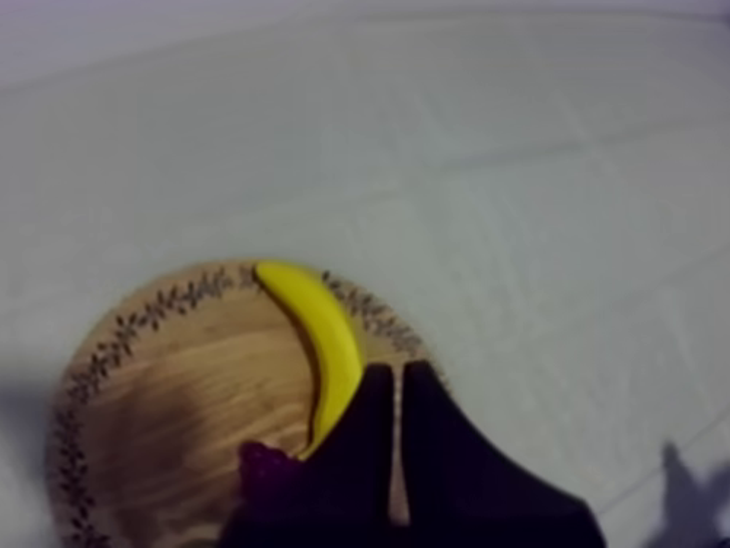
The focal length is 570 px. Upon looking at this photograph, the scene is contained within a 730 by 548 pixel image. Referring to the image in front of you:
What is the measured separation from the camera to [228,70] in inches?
21.43

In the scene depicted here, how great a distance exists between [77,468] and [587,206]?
0.555 meters

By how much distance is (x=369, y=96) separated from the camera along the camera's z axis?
0.576 m

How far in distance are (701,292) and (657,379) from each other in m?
0.142

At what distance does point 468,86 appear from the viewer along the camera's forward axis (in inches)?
24.22

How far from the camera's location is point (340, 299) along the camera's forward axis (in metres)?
0.473

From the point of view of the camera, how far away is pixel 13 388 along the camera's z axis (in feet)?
1.243

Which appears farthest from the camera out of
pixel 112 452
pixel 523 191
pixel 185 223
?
pixel 523 191

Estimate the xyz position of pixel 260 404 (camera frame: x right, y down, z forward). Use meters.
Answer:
(-0.082, 0.101, 0.427)

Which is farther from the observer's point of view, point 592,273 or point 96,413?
point 592,273

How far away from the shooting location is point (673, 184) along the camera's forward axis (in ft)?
2.080

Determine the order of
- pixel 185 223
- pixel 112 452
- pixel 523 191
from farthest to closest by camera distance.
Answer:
1. pixel 523 191
2. pixel 185 223
3. pixel 112 452

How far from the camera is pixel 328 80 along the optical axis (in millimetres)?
573

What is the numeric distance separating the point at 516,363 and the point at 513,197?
17.6 centimetres

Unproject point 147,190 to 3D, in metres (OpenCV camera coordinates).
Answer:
(-0.194, -0.075, 0.474)

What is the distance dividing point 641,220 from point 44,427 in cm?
63.6

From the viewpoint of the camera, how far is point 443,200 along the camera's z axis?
541mm

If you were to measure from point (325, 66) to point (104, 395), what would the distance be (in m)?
0.400

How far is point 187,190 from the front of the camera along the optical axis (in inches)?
19.02

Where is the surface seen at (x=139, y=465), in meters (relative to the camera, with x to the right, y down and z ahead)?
(-0.171, 0.143, 0.383)

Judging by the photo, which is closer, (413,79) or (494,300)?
(494,300)

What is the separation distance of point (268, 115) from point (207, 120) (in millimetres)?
61

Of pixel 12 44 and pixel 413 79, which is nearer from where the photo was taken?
pixel 12 44
